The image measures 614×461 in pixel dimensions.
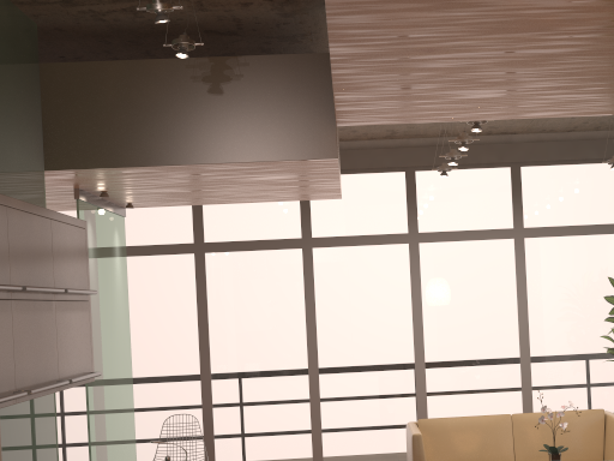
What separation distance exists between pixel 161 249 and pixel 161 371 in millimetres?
1158

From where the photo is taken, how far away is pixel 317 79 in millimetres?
5807

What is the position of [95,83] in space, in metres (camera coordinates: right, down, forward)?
(-1.12, -0.78, 5.86)

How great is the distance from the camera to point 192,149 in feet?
19.1

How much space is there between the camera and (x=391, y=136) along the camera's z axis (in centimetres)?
1002

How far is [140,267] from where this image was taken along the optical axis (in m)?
10.2

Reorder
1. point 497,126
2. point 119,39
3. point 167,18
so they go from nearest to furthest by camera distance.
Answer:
point 167,18, point 119,39, point 497,126

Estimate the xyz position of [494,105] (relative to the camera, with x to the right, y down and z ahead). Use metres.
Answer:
(0.94, -0.63, 5.31)

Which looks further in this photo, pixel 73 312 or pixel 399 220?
pixel 399 220

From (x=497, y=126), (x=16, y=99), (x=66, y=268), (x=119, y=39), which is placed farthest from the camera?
(x=497, y=126)

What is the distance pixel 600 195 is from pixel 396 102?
5.48 metres

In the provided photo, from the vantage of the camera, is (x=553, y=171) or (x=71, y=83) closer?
(x=71, y=83)

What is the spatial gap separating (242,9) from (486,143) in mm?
4942

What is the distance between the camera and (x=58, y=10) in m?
5.63

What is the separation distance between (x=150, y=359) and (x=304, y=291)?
1.59 metres

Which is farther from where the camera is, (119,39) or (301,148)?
(119,39)

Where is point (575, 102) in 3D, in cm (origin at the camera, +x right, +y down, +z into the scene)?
(136, -65, 531)

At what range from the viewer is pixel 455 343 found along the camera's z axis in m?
10.0

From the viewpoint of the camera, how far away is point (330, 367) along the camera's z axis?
33.0 feet

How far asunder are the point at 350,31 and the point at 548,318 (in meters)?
6.74

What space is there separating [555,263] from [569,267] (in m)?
0.13

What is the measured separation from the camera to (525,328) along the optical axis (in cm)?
1001

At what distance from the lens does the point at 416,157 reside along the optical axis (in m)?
10.1
